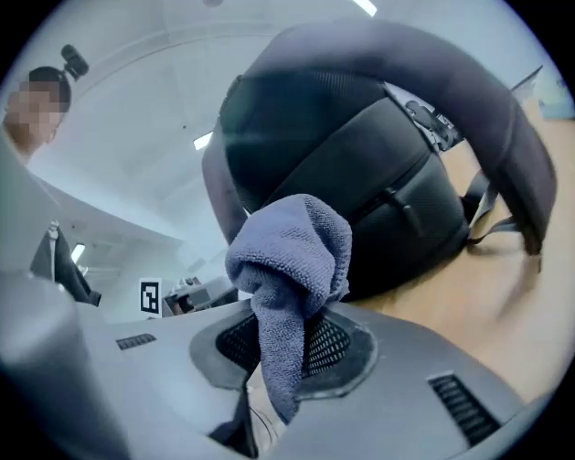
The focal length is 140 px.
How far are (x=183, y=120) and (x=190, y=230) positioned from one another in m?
2.222

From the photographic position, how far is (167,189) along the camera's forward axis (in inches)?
93.92

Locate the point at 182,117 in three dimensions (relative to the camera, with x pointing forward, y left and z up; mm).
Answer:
(1579, 1761, 1887)

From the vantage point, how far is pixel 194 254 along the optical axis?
2580mm

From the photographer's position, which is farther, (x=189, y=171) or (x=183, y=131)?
(x=189, y=171)

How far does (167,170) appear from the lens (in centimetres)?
208.9

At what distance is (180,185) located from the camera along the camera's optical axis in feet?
8.522

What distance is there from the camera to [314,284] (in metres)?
0.070

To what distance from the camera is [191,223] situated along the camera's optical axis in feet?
9.032

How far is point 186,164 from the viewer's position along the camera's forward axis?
91.92 inches

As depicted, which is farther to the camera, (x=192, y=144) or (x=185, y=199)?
(x=185, y=199)

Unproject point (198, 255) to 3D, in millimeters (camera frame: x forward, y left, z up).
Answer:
(2631, 1888, -550)

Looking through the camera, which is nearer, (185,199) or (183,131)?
(183,131)

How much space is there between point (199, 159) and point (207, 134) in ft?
3.343

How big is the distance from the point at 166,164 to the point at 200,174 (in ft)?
2.905

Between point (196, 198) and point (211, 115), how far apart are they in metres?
1.831

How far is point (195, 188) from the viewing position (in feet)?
9.405

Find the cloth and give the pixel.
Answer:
[292, 262]
